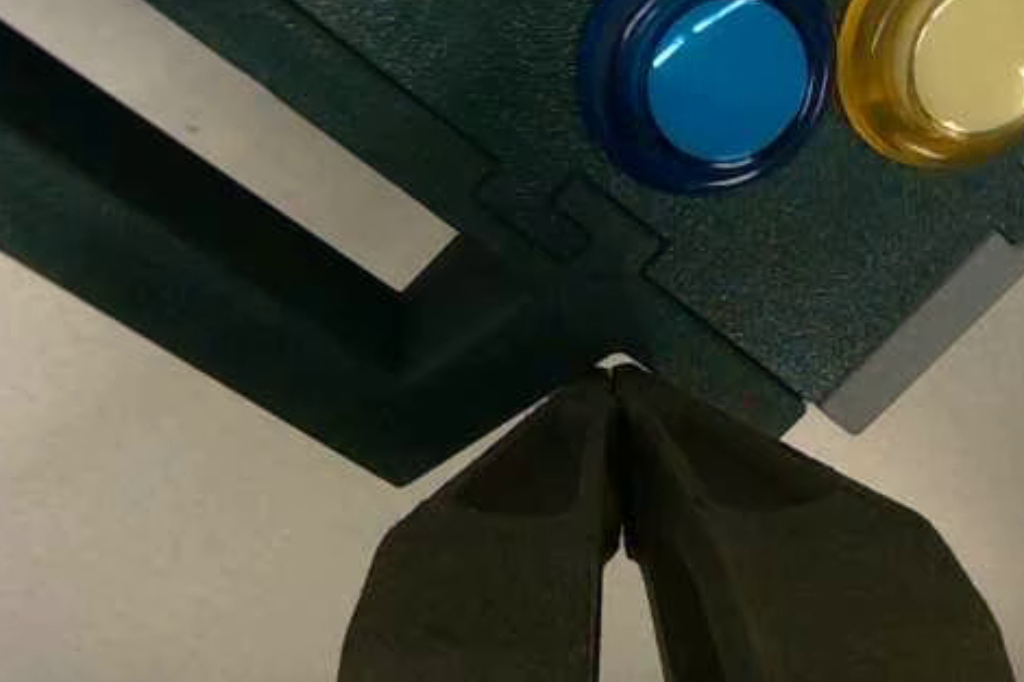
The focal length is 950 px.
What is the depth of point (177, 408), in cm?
22.6
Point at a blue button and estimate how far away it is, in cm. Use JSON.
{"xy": [726, 70], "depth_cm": 11.2}
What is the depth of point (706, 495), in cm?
9.2
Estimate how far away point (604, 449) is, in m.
0.11
